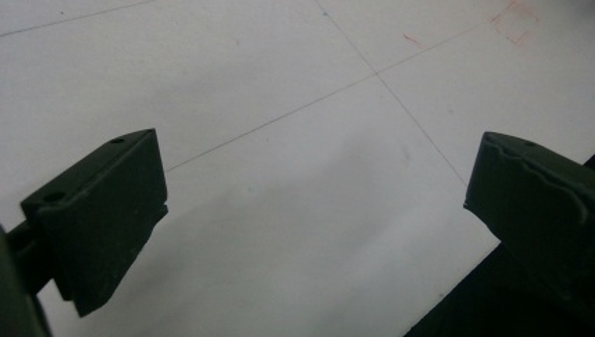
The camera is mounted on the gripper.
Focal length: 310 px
(1) How far away does the surface at (x=103, y=111) sit from the point where this was shot?
Solution: Approx. 13.0 centimeters
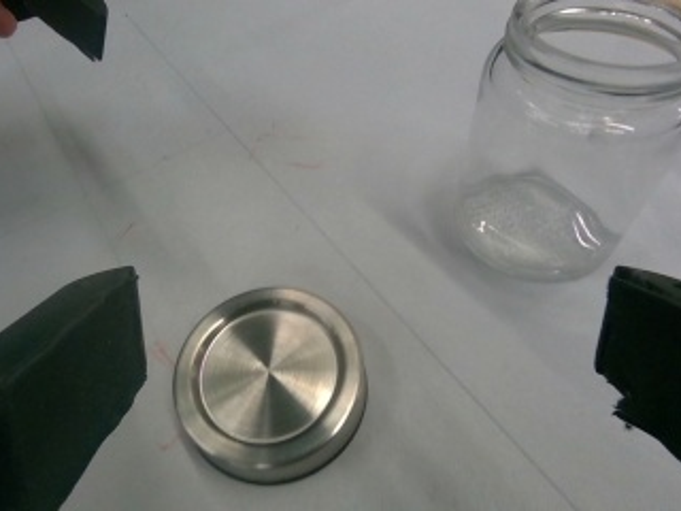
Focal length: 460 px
(2) How far away does the surface at (x=141, y=443) sit from the point where this was shot?
Solution: Approx. 17.6 centimeters
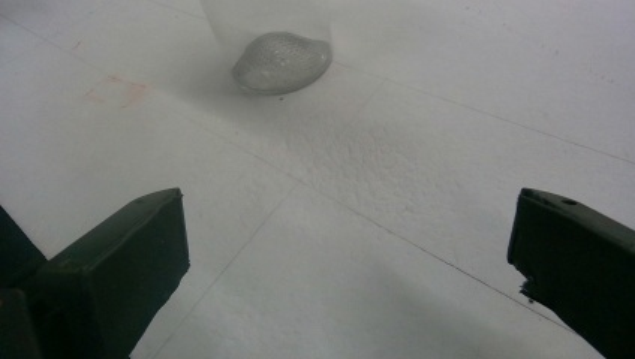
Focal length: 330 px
(3) How far away does the surface at (x=503, y=90) sit from the point where this was shot?
Solution: Approx. 19.2 centimeters
